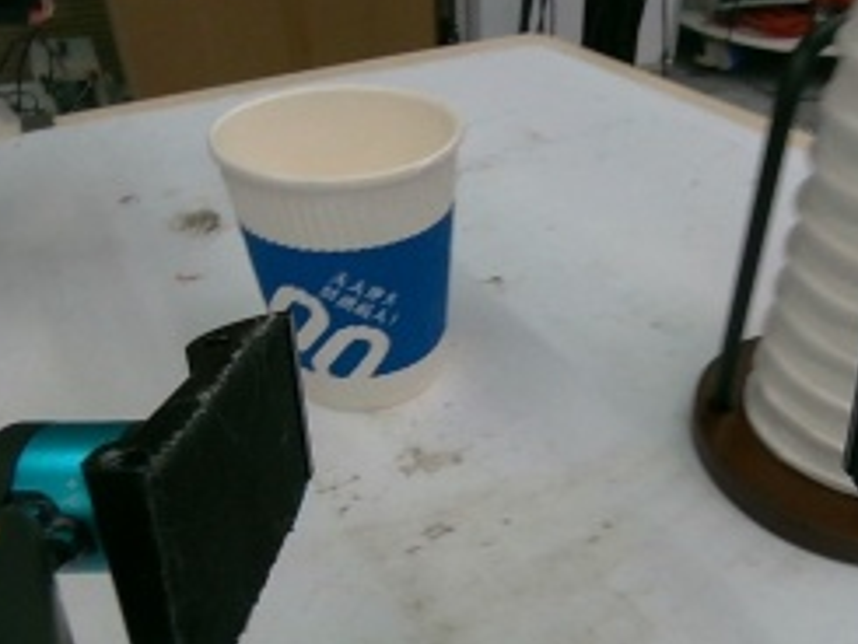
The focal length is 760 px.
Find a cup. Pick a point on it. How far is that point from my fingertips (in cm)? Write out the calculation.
Where the fingertips would meet: pixel (579, 442), depth ≈ 11.2 cm
Cup: pixel (334, 155), depth ≈ 26.3 cm
Ahead = object depth - fingertip depth = 26.3 - 11.2 = 15.1 cm
Right of the fingertips ≈ -7.3 cm
Down from the fingertips ≈ -9.0 cm
Total distance = √(ahead² + right² + down²) = √(15.1² + (-7.3)² + (-9.0)²) = 19.0 cm
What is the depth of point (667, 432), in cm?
26.4
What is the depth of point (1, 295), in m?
0.324
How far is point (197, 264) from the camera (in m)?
0.347
